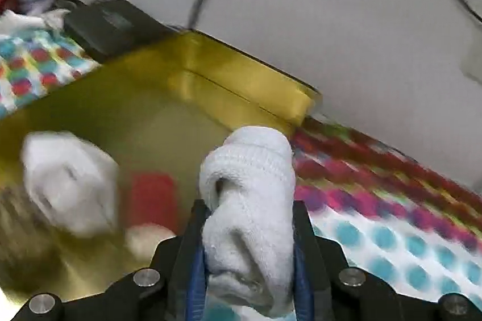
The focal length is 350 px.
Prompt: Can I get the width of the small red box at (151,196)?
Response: 1.3 in

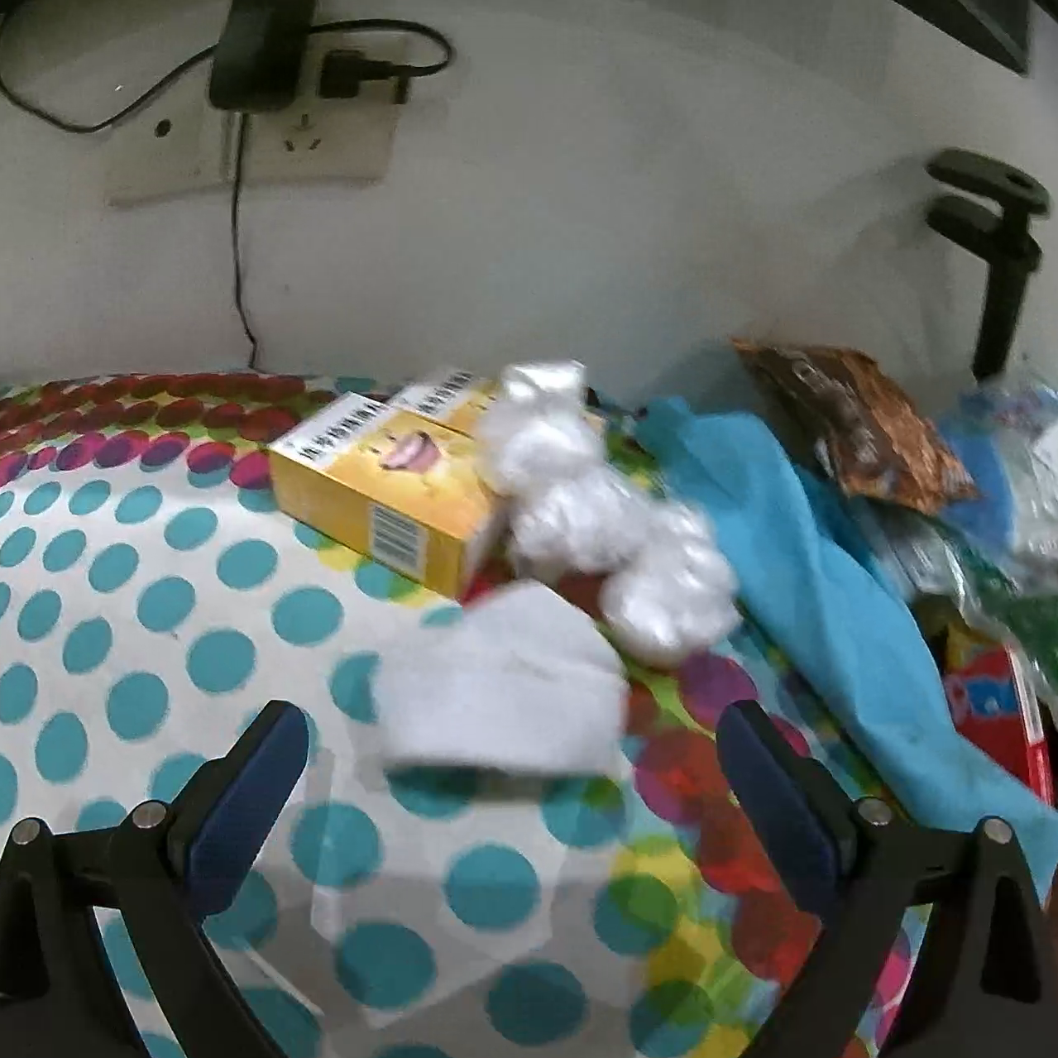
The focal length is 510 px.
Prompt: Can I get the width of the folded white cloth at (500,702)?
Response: 2.4 in

